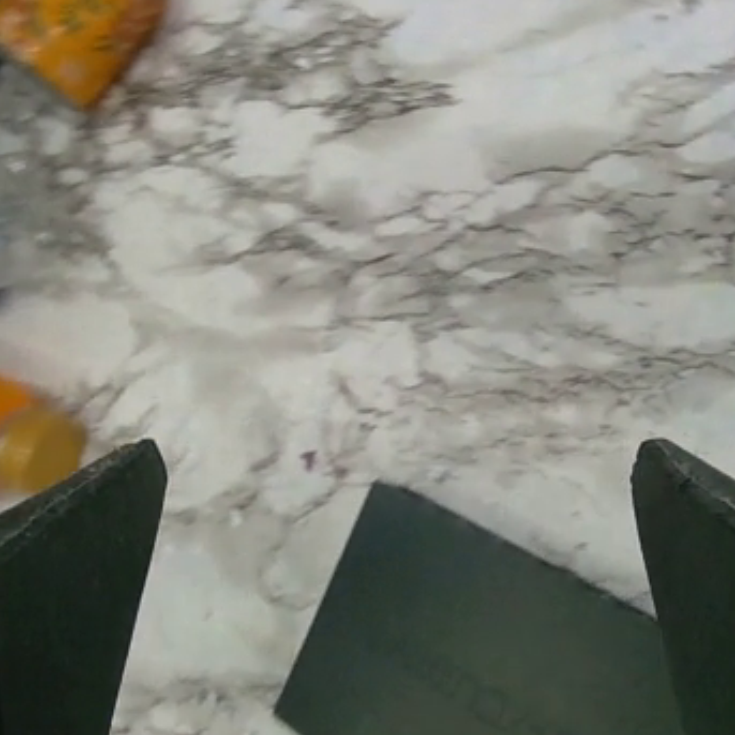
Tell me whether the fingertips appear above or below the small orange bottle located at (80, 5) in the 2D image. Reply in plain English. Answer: The fingertips appear below the small orange bottle located at (80, 5) in the 2D image.
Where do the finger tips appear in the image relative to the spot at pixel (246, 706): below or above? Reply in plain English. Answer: The finger tips appear above the spot at pixel (246, 706) in the image.
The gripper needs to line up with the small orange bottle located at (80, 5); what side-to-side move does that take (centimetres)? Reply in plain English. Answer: 17.1 cm left.
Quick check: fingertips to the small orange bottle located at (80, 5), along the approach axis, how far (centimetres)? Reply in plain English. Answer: I'd say 33.3 cm.
